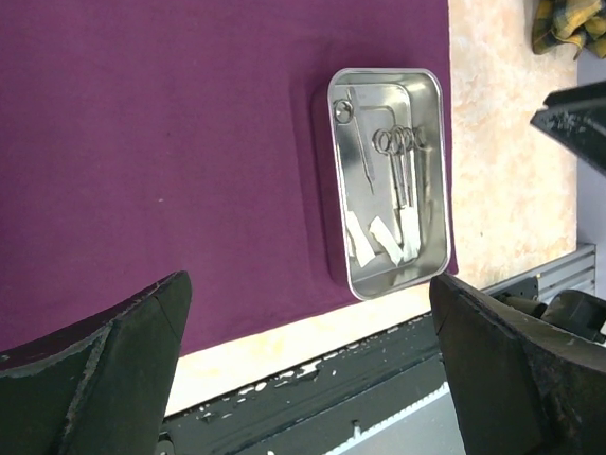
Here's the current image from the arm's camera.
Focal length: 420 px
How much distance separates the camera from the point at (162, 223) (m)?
0.368 meters

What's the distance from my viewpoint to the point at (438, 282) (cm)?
14.0 centimeters

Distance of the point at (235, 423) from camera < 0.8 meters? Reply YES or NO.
YES

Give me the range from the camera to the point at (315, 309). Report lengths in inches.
18.1 inches

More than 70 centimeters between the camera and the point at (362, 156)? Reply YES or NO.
NO

